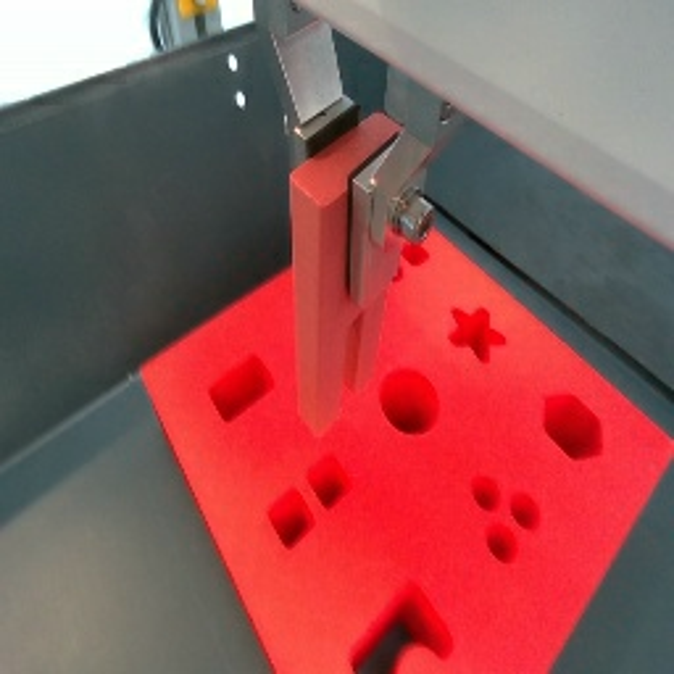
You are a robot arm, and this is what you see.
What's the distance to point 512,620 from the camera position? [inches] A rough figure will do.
7
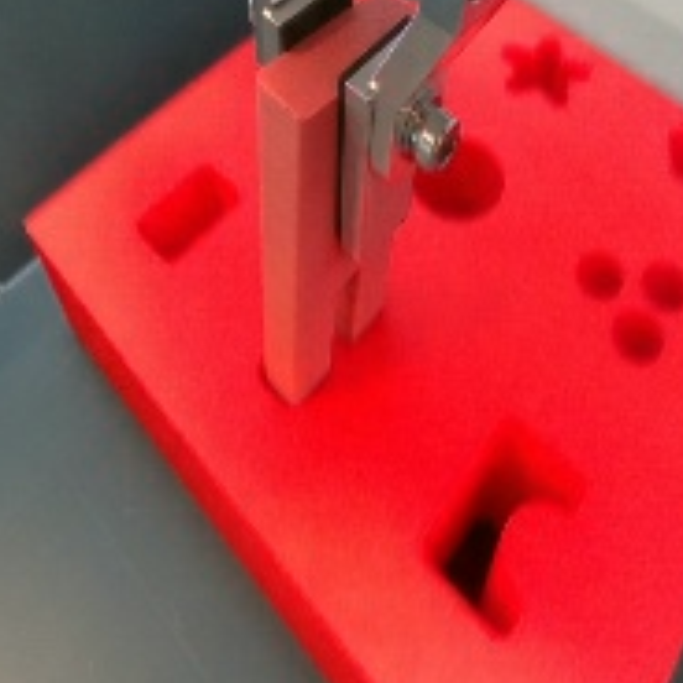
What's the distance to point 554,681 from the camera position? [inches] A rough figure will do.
5
